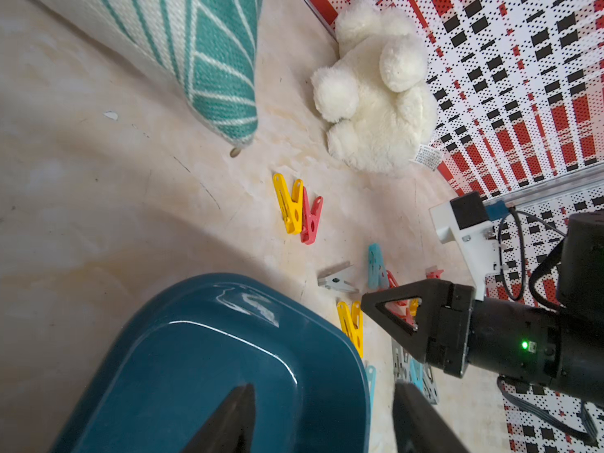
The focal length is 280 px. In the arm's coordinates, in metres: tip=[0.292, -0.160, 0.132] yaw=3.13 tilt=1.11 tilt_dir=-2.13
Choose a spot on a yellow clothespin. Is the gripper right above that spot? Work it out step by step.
Yellow clothespin: at (290, 202)
Spot straight below the gripper: (186, 386)
Offset right in the image ≈ 0.064 m
Offset up in the image ≈ 0.144 m
Image right, in the arm's axes = (cos(yaw), sin(yaw)) = (cos(3.13), sin(3.13)) = (-1.000, 0.012)
Image up, in the arm's axes = (-sin(yaw), cos(yaw)) = (-0.012, -1.000)
Move = offset right × image right + offset up × image up = 0.064 × (-1.000, 0.012) + 0.144 × (-0.012, -1.000) = (-0.066, -0.143) m
New position = tip + move = (0.292, -0.160) + (-0.066, -0.143) = (0.226, -0.303) m
Distance to move = √((-0.066)² + (-0.143)²) = 0.157 m
Lined up (within 0.02 m)? 0.157 ≥ 0.02, so no
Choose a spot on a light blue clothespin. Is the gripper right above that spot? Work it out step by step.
Light blue clothespin: at (377, 272)
Spot straight below the gripper: (186, 386)
Offset right in the image ≈ 0.208 m
Offset up in the image ≈ 0.111 m
Image right, in the arm's axes = (cos(yaw), sin(yaw)) = (cos(3.13), sin(3.13)) = (-1.000, 0.012)
Image up, in the arm's axes = (-sin(yaw), cos(yaw)) = (-0.012, -1.000)
Move = offset right × image right + offset up × image up = 0.208 × (-1.000, 0.012) + 0.111 × (-0.012, -1.000) = (-0.209, -0.109) m
New position = tip + move = (0.292, -0.160) + (-0.209, -0.109) = (0.083, -0.269) m
Distance to move = √((-0.209)² + (-0.109)²) = 0.236 m
Lined up (within 0.02 m)? 0.236 ≥ 0.02, so no
